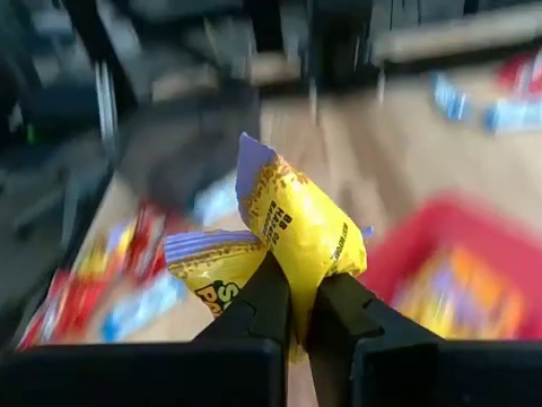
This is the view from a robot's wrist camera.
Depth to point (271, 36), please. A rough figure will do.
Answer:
Approx. 99 cm
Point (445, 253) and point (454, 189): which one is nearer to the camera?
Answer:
Point (445, 253)
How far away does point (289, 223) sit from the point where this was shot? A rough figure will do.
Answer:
Approx. 9 cm
